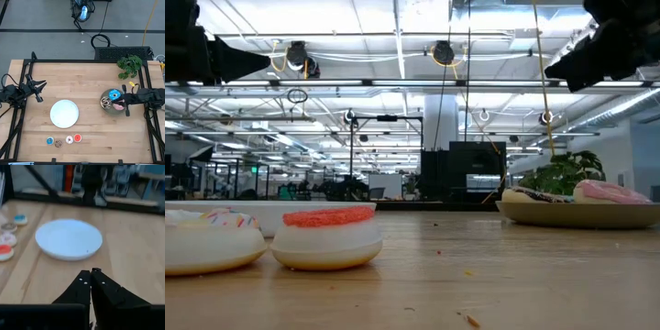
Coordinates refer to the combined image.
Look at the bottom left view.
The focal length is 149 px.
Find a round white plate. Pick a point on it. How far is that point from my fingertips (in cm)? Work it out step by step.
Where the fingertips would meet: at (89, 273), depth ≈ 10.9 cm
Round white plate: at (68, 238), depth ≈ 46.0 cm
Forward = object depth - fingertip depth = 46.0 - 10.9 = 35.1 cm
Right of the fingertips ≈ -3.1 cm
Down from the fingertips ≈ -5.0 cm
Distance = √(forward² + right² + down²) = √(35.1² + (-3.1)² + (-5.0)²) = 35.6 cm
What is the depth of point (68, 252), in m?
0.402
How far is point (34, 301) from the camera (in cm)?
28.6
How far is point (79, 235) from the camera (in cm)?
47.3
